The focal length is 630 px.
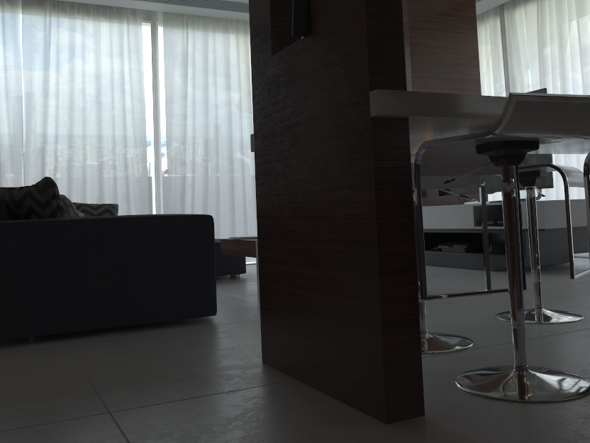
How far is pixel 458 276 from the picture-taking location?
4424 millimetres

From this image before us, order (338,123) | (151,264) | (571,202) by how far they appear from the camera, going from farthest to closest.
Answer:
(571,202) → (151,264) → (338,123)

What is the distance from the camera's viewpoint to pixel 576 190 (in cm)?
576

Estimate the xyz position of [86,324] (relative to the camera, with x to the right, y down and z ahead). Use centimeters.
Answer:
(-88, 43, 270)

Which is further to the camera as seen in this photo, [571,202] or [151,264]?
[571,202]

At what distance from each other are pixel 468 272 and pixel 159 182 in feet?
10.5

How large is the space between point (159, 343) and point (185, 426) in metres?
1.03

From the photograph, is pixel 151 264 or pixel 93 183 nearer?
pixel 151 264

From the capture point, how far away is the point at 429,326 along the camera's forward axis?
2597 millimetres

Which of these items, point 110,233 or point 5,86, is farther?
point 5,86

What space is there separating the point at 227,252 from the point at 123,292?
1.38 meters

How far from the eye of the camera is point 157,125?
627 cm

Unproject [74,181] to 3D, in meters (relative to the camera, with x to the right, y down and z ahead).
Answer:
(-2.06, -0.38, 5.86)

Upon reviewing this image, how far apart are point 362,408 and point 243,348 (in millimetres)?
884

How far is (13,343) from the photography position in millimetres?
2651

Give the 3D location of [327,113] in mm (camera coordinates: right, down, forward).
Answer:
(85, -285, 1631)

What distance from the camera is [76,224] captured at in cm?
268

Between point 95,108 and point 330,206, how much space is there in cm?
484

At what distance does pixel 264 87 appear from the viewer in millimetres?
2002

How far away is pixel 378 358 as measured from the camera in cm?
147

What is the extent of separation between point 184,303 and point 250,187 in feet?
12.3

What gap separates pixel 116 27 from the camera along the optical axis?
603 centimetres

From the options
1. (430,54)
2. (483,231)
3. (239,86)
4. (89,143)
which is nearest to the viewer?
(483,231)
